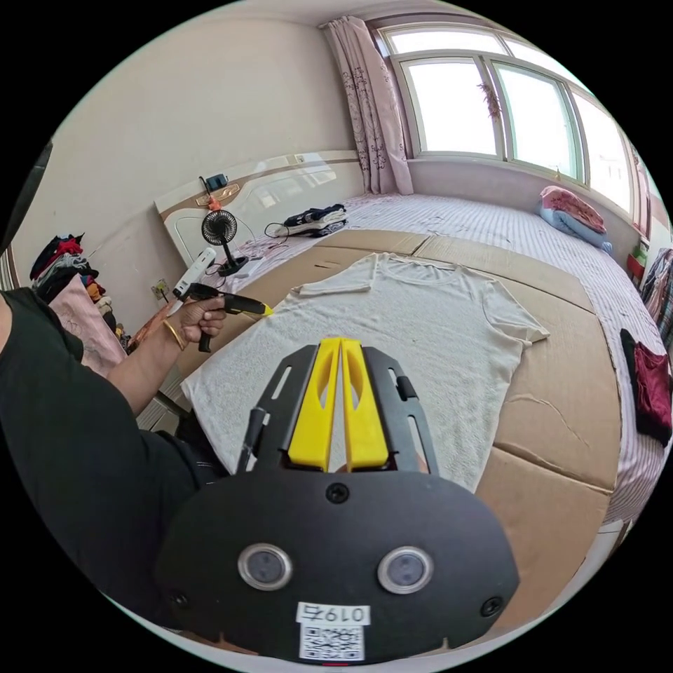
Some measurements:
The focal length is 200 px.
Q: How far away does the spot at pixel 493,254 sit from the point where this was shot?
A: 0.611m.
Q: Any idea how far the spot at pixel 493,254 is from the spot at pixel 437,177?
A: 1.935m.
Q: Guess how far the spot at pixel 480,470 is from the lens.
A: 0.199m.
